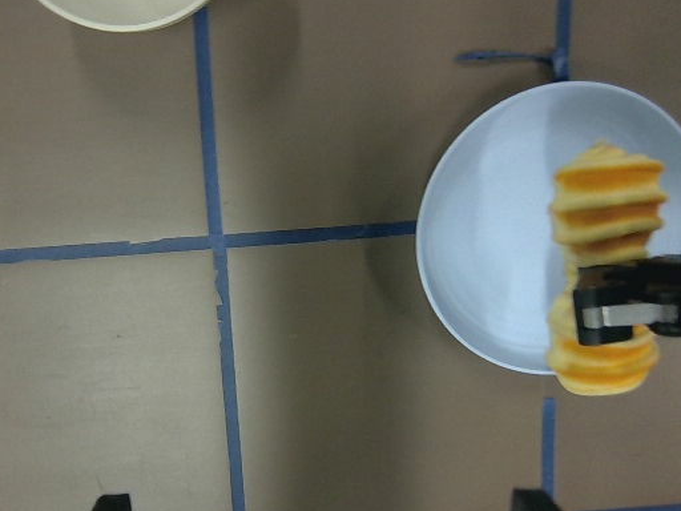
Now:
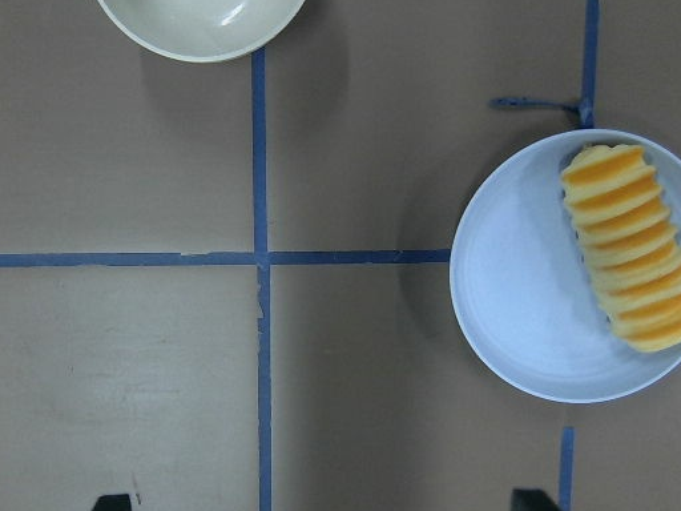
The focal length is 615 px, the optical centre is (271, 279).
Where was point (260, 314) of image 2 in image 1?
[218, 301]
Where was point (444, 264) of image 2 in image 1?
[411, 236]
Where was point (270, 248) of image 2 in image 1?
[225, 230]
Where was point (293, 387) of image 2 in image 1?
[260, 376]
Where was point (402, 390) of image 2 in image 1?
[374, 371]
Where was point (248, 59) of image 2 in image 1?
[189, 23]
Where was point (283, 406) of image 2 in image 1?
[251, 396]
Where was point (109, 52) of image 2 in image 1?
[34, 26]
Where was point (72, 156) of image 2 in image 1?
[3, 143]
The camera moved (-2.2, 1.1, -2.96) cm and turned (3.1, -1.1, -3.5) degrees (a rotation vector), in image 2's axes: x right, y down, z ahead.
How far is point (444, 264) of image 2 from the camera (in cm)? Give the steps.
In image 1: (411, 236)
Lens distortion: small
With the camera's turn undone = (411, 236) rotated by (-3.1, 1.1, 3.5) degrees = (425, 278)
Parallax in x = 425 - 444 = -19 px
Pixels from centre = 425 - 271 = 154 px
Depth = (focal length × move right - pixels from centre × move ahead) / parallax = (615 × (-2.2) - 154 × (-2.96)) / (-19) = (-1353 - (-455.84)) / (-19) = -897.16 / (-19) = 47.2 cm
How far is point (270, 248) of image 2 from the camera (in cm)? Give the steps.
In image 1: (225, 230)
Lens distortion: small
With the camera's turn undone = (225, 230) rotated by (-3.1, 1.1, 3.5) degrees = (239, 261)
Parallax in x = 239 - 270 = -31 px
Pixels from centre = 239 - 271 = -32 px
Depth = (focal length × move right - pixels from centre × move ahead) / parallax = (615 × (-2.2) - (-32) × (-2.96)) / (-31) = (-1353 - 94.72) / (-31) = -1447.72 / (-31) = 46.7 cm
